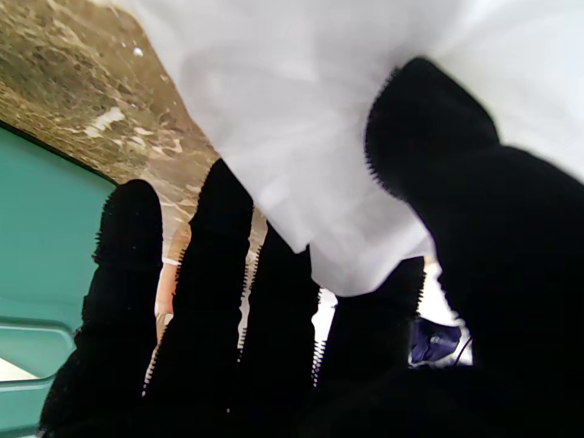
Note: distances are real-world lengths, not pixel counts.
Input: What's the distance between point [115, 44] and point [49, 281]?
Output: The vector from point [115, 44] to point [49, 281] has a length of 13.6 cm.
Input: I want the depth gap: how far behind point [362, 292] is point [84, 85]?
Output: The distance from the camera to point [84, 85] minus the distance to point [362, 292] comes out to 2.1 cm.
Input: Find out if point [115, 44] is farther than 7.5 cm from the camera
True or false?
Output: true
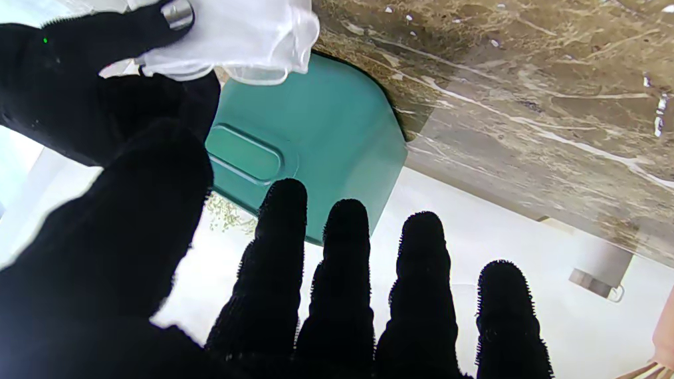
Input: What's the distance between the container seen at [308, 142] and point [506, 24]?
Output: The vector from the container seen at [308, 142] to point [506, 24] has a length of 16.1 cm.
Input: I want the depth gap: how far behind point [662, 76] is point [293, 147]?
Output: The distance from the camera to point [293, 147] minus the distance to point [662, 76] comes out to 13.1 cm.
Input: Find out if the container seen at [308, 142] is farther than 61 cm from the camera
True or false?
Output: false
